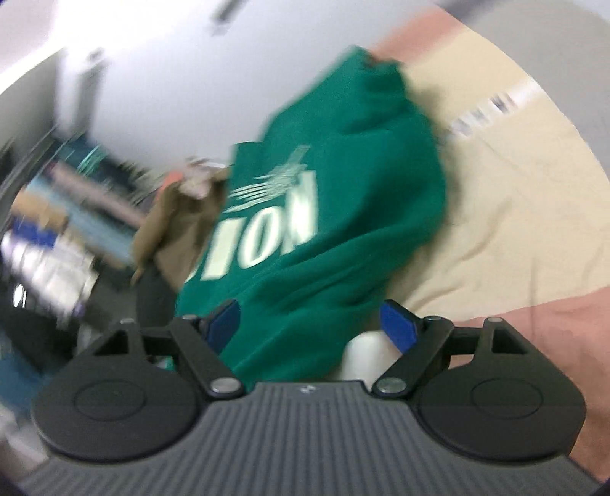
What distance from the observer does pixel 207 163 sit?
2.060m

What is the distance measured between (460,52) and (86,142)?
2730 millimetres

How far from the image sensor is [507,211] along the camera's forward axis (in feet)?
0.663

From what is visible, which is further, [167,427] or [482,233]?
[482,233]

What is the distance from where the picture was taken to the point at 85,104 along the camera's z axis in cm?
157.4

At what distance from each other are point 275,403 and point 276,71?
178.0cm

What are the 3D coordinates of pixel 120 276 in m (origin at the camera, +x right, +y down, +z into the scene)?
(-1.174, 0.272, 1.468)

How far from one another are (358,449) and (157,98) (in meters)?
2.226

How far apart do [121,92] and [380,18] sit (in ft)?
6.199

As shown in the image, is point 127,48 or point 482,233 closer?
point 482,233

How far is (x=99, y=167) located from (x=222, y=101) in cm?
100.9

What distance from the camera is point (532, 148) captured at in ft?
0.648

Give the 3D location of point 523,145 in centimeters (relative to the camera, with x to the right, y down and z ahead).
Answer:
(21.3, -8.6, 20.7)

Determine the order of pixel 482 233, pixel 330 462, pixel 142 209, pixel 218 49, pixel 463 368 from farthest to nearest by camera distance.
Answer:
pixel 142 209, pixel 218 49, pixel 482 233, pixel 463 368, pixel 330 462

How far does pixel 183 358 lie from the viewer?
0.222 ft

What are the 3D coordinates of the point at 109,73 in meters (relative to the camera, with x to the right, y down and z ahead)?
(-1.497, -1.211, 1.472)

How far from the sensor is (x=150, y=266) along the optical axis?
72.3 centimetres

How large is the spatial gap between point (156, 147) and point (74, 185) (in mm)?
823

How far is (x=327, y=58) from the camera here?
139.7 centimetres

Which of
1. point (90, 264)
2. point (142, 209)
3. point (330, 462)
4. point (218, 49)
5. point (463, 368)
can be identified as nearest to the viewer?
point (330, 462)

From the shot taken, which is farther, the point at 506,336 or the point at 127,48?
the point at 127,48

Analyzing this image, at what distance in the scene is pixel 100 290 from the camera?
4.585 ft

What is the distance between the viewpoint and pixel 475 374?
0.173ft
